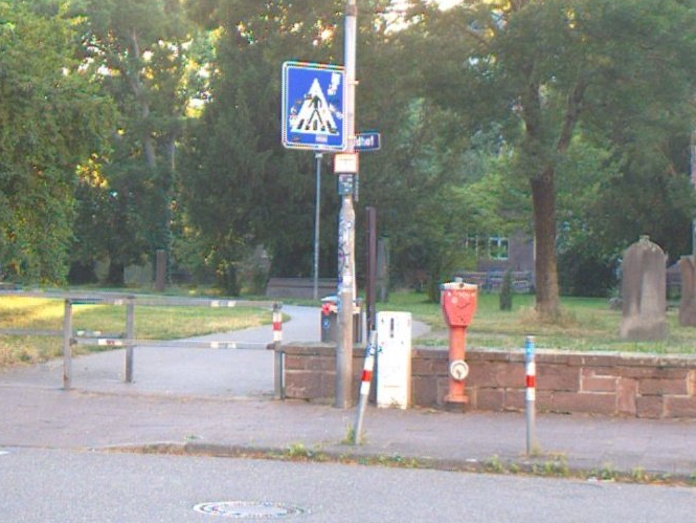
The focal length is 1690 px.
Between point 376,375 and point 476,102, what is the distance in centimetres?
1606

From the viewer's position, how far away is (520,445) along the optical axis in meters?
14.3

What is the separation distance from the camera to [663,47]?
105 ft

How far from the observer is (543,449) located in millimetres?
14239

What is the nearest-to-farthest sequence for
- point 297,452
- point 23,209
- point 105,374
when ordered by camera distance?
point 297,452 → point 105,374 → point 23,209

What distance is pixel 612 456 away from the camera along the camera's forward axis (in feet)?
45.6

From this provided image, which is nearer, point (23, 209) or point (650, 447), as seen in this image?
point (650, 447)

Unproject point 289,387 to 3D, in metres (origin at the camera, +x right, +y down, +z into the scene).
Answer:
(-0.63, 1.27, 18.06)

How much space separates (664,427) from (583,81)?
22.8m

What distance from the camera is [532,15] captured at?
3237cm

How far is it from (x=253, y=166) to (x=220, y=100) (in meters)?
3.56

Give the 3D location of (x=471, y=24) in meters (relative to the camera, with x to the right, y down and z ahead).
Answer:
(2.63, -4.84, 36.87)

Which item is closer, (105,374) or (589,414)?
(589,414)

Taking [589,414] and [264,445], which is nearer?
[264,445]

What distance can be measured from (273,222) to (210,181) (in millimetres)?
2717

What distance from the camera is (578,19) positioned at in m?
32.0

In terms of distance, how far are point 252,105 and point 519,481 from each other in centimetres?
4896

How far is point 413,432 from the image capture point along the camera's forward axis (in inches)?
589

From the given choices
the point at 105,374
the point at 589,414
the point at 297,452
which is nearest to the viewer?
the point at 297,452

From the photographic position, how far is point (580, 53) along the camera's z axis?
3163 centimetres

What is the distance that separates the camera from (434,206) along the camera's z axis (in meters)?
64.7

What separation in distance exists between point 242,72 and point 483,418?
4513 cm

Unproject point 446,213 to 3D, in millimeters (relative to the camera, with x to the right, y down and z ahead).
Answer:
(3751, -1785, 65832)
